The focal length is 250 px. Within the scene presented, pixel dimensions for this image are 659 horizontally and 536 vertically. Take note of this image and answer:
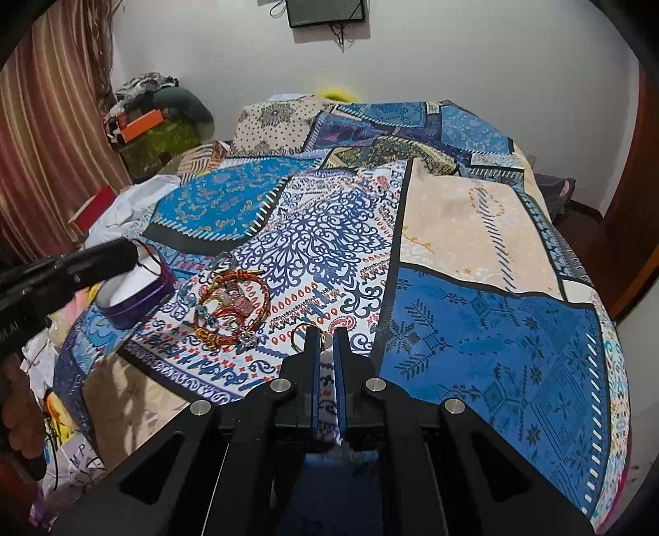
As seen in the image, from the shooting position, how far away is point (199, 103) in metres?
1.266

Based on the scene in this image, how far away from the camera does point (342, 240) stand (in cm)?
20.1

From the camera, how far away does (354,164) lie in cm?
40.4

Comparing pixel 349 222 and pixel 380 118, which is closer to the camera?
pixel 349 222

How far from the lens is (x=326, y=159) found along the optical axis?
0.435m

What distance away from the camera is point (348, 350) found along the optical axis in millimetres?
101

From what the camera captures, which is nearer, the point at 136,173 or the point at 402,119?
the point at 402,119

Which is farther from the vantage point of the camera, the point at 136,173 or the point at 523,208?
the point at 136,173

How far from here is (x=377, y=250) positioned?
194 millimetres

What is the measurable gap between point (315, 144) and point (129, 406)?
0.629 meters

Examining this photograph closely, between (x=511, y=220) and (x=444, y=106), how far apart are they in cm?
59.4

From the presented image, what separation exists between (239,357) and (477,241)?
0.731 feet

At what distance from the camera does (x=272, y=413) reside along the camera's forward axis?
66mm

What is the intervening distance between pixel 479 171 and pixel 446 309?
437mm

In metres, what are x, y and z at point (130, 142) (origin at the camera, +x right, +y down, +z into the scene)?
(-1.232, -0.838, 1.131)

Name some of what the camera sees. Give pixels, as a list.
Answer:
- gold ring (303, 336)
- thin red thread bracelet (150, 257)

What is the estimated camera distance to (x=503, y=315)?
0.143 m

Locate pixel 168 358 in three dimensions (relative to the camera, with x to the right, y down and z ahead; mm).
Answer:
(-99, 56, 137)
